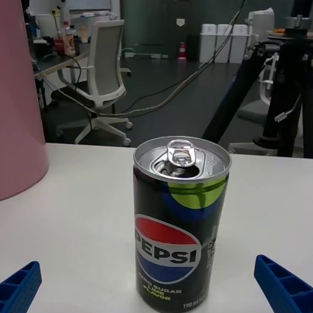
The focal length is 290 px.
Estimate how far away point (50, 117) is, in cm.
300.4
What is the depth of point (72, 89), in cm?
220.5
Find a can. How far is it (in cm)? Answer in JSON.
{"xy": [180, 223], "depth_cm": 14.6}
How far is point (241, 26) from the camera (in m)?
5.51
